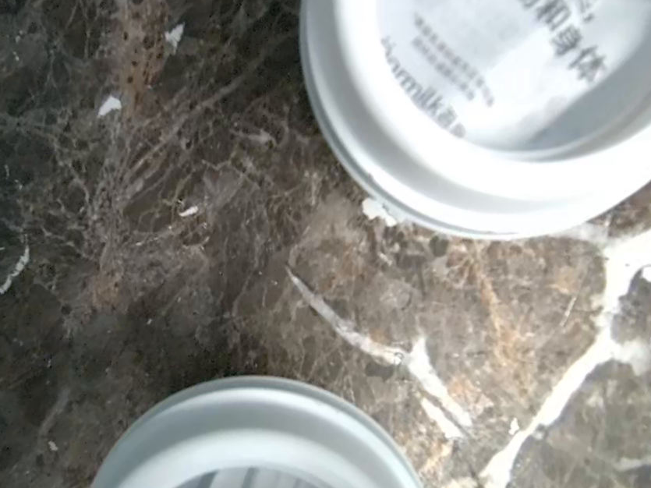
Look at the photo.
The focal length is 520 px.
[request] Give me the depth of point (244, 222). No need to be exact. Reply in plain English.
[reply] Seen from the camera, point (244, 222) lies at a depth of 0.16 m.
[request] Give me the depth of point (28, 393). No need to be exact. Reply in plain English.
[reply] Seen from the camera, point (28, 393) lies at a depth of 0.16 m.
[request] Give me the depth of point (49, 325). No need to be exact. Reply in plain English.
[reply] Seen from the camera, point (49, 325) lies at a depth of 0.16 m.
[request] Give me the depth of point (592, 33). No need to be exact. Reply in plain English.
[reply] Seen from the camera, point (592, 33) lies at a depth of 0.10 m.
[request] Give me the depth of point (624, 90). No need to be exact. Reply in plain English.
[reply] Seen from the camera, point (624, 90) lies at a depth of 0.10 m.
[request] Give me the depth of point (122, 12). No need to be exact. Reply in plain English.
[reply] Seen from the camera, point (122, 12) lies at a depth of 0.16 m.
